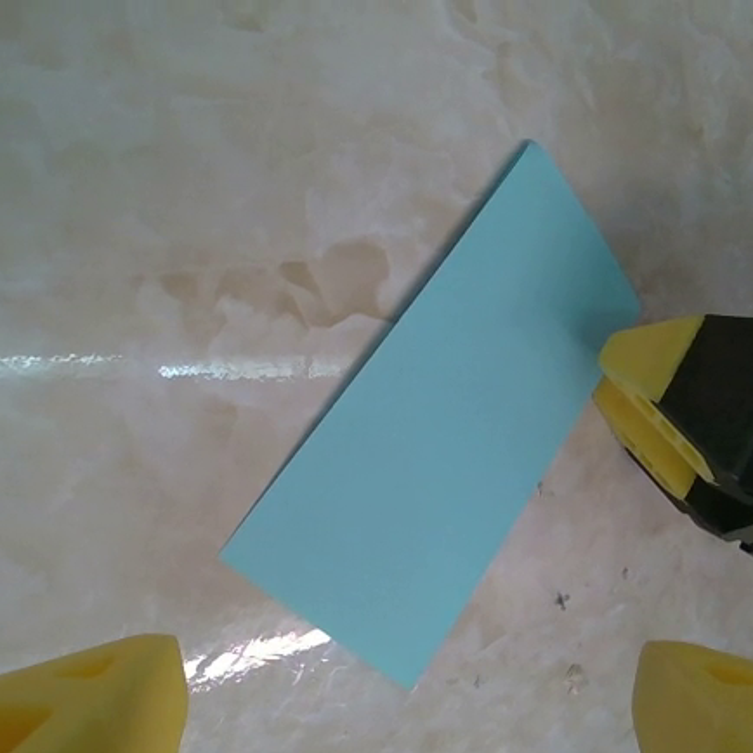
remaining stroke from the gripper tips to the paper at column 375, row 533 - 12.6 cm
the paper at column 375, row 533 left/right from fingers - left 1.2 cm
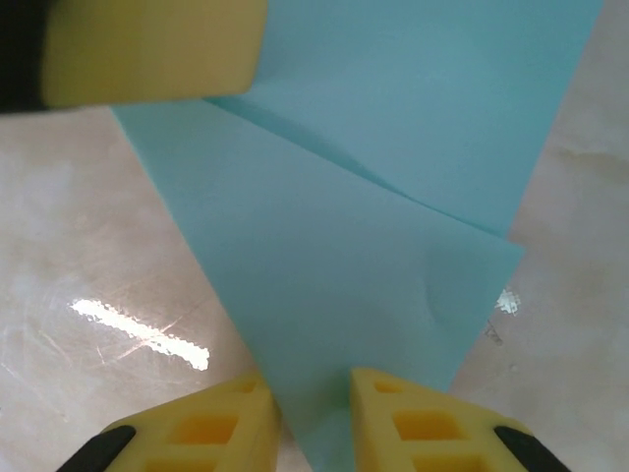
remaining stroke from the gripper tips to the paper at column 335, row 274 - 1.1 cm
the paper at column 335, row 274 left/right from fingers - right 0.4 cm
